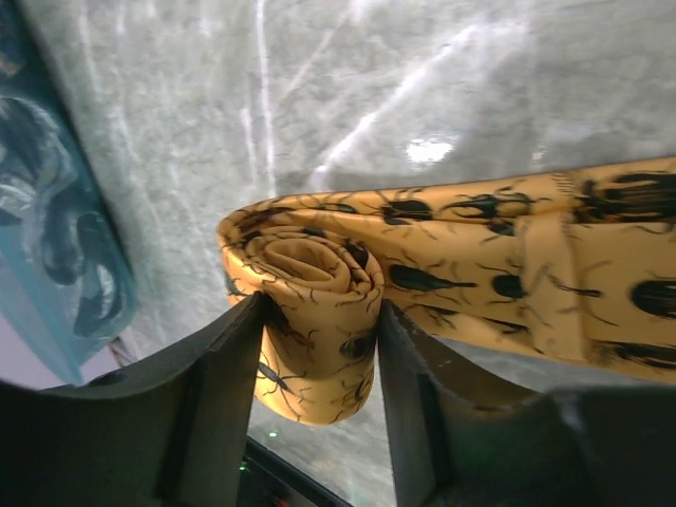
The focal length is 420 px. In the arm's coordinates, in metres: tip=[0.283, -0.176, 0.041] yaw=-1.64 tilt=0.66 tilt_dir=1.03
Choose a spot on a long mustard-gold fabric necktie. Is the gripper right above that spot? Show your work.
Long mustard-gold fabric necktie: at (552, 266)
Where the gripper would land: (320, 305)
Error right in the image ~ 0.066 m
Error up in the image ~ 0.036 m
Image right, in the arm's axes = (cos(yaw), sin(yaw)) = (cos(-1.64), sin(-1.64)) = (-0.069, -0.998)
Image up, in the arm's axes = (-sin(yaw), cos(yaw)) = (0.998, -0.069)
Move = error right * image right + error up * image up = 0.066 * (-0.069, -0.998) + 0.036 * (0.998, -0.069) = (0.031, -0.068) m
New position = tip + move = (0.283, -0.176) + (0.031, -0.068) = (0.314, -0.244) m
Distance to move = sqrt(0.031**2 + (-0.068)**2) = 0.075 m
Lined up (within 0.02 m)? 0.075 >= 0.02, so no
